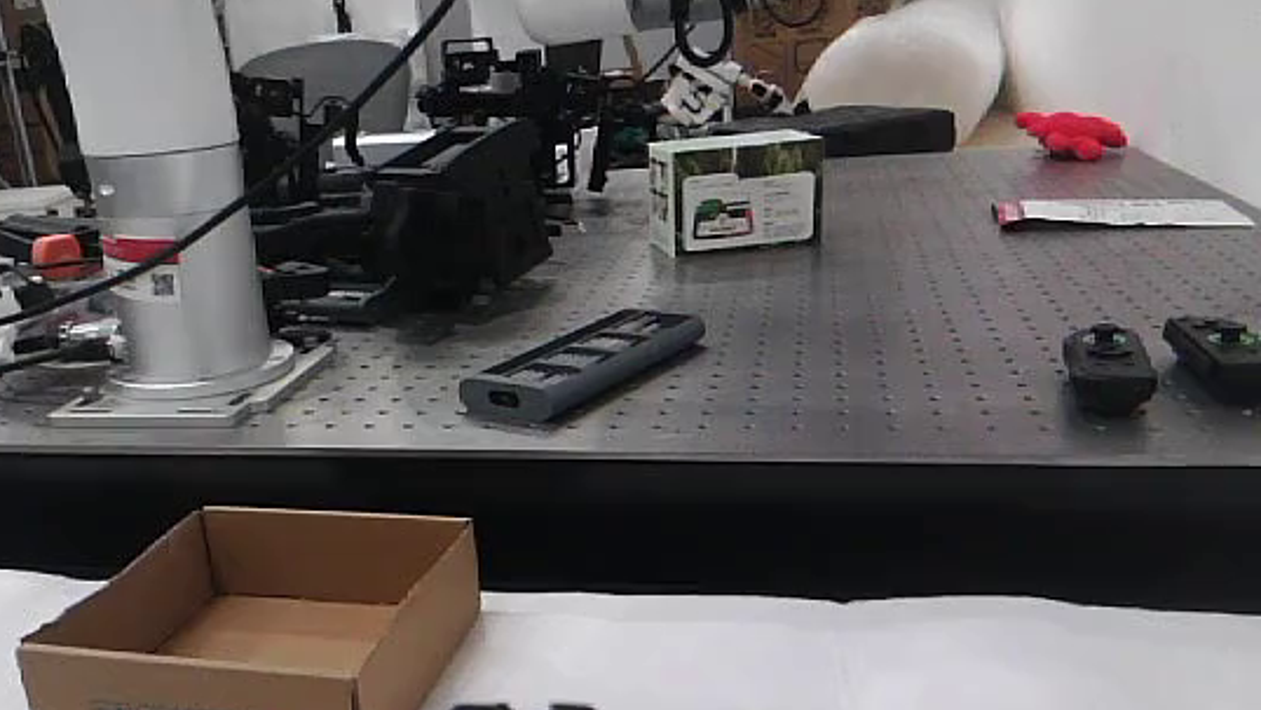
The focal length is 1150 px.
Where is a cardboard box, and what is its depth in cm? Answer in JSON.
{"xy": [273, 640], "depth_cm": 55.7}
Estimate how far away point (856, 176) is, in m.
1.56
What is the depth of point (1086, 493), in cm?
56.5
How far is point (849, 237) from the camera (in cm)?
116.7
